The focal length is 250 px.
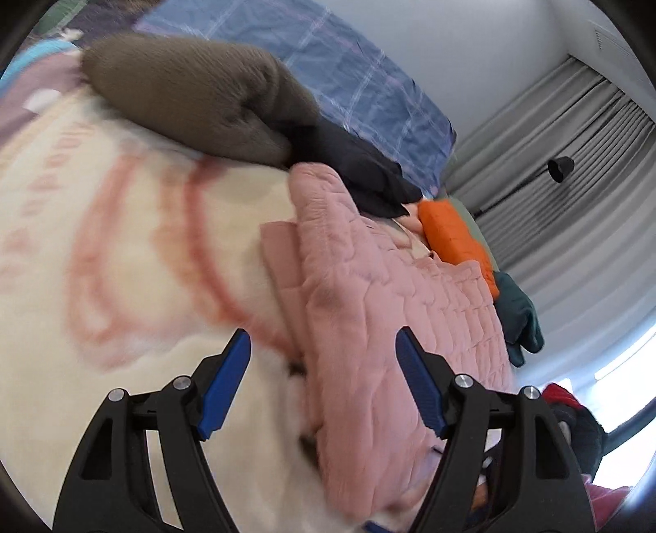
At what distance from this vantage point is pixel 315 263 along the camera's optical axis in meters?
0.17

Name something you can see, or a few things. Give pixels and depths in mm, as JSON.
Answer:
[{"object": "orange garment", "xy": [451, 238], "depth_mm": 613}, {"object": "pink quilted garment", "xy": [369, 320], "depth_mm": 166}, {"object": "brown garment", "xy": [193, 94], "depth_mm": 164}, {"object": "bed", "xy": [123, 336], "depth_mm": 109}, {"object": "black garment", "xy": [353, 164], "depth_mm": 350}]

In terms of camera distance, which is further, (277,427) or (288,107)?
(288,107)

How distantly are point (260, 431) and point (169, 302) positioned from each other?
0.334 feet

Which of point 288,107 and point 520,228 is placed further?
point 520,228

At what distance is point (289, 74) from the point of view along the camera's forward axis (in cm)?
23.9

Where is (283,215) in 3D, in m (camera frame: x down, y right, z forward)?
(-0.057, -0.045, 0.271)

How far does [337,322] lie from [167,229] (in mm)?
144

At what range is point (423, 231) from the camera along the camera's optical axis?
723 mm

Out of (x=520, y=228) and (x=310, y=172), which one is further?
(x=520, y=228)

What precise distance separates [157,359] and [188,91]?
0.721ft

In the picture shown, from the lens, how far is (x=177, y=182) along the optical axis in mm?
195

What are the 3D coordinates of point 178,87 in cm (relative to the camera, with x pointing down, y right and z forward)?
(-16.8, -13.7, 16.1)

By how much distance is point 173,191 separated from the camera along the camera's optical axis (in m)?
0.19

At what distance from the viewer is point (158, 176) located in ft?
0.60

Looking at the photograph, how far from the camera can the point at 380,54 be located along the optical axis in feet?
2.53

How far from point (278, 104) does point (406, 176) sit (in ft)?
3.17

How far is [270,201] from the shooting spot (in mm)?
270
